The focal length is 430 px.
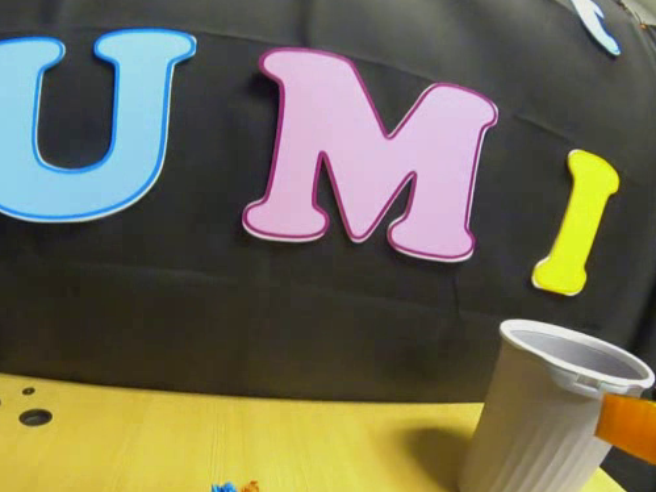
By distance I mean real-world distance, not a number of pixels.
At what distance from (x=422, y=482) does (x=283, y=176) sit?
1.693 ft

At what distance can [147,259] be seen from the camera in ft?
1.833

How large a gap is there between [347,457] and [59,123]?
67.8cm

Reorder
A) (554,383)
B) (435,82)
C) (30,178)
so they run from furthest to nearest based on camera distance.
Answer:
1. (435,82)
2. (30,178)
3. (554,383)

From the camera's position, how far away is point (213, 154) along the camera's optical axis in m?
0.553

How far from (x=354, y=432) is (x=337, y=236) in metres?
0.348

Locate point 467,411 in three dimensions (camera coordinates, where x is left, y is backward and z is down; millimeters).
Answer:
(-298, -754, 345)

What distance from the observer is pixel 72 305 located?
1.784 feet

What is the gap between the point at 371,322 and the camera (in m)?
0.662

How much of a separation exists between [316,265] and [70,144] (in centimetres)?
40.3

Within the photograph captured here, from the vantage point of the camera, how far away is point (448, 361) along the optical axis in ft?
2.321

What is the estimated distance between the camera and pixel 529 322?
550mm

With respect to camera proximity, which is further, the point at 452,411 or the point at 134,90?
the point at 452,411

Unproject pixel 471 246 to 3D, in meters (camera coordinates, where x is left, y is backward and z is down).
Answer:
(-0.235, -0.663, -0.009)

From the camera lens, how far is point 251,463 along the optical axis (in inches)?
18.78

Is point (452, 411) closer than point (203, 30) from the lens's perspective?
No

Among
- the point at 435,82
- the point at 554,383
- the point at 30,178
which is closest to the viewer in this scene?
the point at 554,383

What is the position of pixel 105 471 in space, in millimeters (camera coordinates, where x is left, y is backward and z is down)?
(259, -386, 307)

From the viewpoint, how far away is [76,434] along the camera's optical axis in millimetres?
447

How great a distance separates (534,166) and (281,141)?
428mm

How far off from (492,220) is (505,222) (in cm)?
2.9

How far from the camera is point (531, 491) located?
0.379 m
